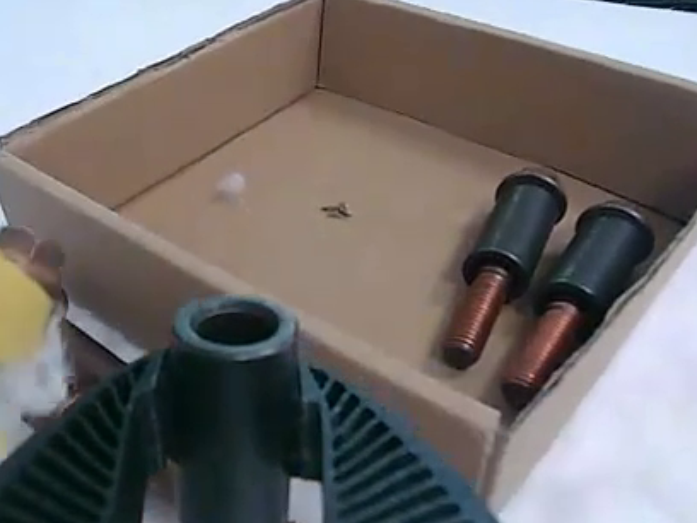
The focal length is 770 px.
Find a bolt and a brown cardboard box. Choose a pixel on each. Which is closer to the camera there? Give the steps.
Bolt: at (497, 270), depth ≈ 23.4 cm
Brown cardboard box: at (380, 105), depth ≈ 33.2 cm
Compare the depths: 23.4 < 33.2
Closer: bolt
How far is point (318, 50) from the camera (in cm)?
33.5
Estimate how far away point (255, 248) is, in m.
0.272
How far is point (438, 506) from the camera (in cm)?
9.2
